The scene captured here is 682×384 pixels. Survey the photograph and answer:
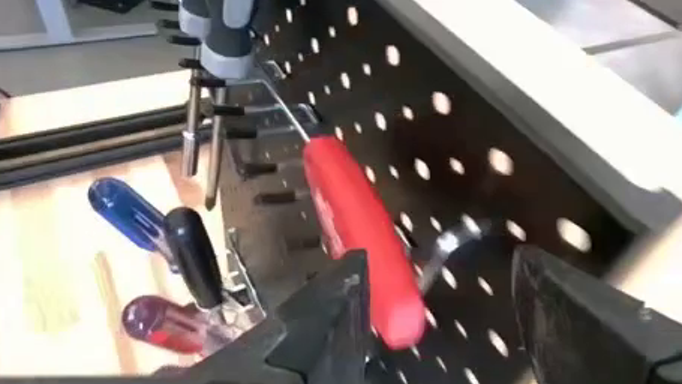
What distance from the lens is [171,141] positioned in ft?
2.296

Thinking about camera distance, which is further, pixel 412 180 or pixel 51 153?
pixel 51 153

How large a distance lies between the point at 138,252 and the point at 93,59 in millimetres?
1734

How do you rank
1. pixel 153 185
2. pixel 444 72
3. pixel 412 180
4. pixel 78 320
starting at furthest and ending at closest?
pixel 153 185 → pixel 78 320 → pixel 412 180 → pixel 444 72

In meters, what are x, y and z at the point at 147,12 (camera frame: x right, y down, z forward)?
(-0.886, -0.830, 2.341)

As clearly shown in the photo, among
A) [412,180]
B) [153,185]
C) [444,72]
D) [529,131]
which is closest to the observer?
[529,131]

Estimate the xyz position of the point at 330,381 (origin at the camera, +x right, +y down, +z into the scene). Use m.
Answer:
(-0.001, 0.030, 0.076)

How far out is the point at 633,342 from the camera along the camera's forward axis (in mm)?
61

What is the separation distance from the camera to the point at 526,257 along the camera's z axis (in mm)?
98

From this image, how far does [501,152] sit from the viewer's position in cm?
11.8

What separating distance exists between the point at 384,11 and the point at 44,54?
2264 mm

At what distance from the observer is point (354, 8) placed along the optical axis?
163 millimetres

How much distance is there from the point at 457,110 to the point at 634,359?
3.23 inches

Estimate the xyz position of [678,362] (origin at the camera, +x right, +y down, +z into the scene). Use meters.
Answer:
(0.042, 0.021, 0.056)

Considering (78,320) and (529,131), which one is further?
(78,320)

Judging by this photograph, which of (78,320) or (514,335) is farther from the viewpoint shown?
(78,320)

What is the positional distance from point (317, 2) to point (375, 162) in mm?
64

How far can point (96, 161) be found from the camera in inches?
26.30

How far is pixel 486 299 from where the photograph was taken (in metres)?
0.140

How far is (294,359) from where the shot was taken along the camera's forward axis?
2.47 inches

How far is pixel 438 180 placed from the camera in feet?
0.478

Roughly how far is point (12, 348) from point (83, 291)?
0.076m

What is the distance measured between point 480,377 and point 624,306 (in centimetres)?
9.1
